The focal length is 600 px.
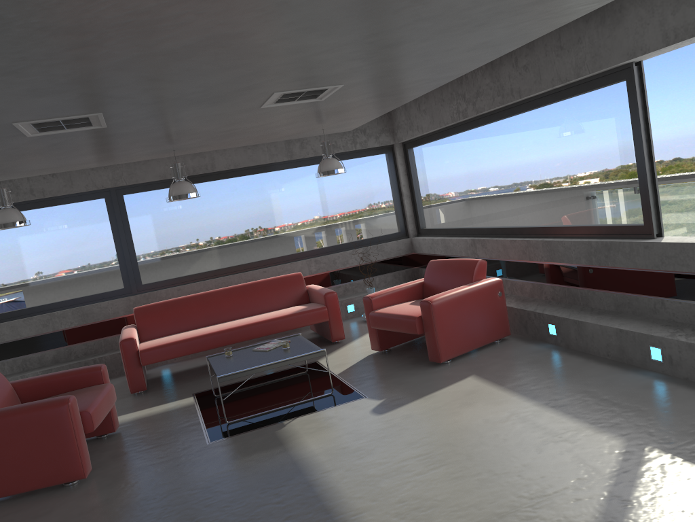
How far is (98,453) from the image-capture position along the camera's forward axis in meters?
5.16

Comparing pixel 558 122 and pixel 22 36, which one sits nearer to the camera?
pixel 22 36

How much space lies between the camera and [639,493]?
3134 millimetres

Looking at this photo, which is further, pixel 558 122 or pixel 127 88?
pixel 558 122

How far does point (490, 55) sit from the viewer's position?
15.0 feet

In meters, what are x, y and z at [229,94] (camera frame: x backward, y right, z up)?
(-4.31, -0.84, 1.19)

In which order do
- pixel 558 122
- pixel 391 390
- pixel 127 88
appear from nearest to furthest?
1. pixel 127 88
2. pixel 391 390
3. pixel 558 122

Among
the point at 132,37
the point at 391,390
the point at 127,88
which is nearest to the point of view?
the point at 132,37

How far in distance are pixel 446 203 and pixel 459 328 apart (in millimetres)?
3079

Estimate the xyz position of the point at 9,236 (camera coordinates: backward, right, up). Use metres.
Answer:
(-7.87, -4.42, 0.32)

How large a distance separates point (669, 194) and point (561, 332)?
3232 millimetres

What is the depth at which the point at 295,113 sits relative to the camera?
5748mm

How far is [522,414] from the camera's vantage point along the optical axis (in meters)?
4.39

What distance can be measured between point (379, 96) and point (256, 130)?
1.50 metres

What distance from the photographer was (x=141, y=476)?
4.50 metres

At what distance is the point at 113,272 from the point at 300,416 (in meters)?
4.37

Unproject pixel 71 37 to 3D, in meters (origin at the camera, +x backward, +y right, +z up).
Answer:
(-2.55, -1.17, 0.94)

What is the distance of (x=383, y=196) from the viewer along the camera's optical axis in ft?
31.3

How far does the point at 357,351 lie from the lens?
6.99 m

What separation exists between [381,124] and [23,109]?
629 centimetres

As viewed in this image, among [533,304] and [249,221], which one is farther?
[249,221]

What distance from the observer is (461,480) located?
359 centimetres

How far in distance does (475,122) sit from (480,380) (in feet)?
11.5
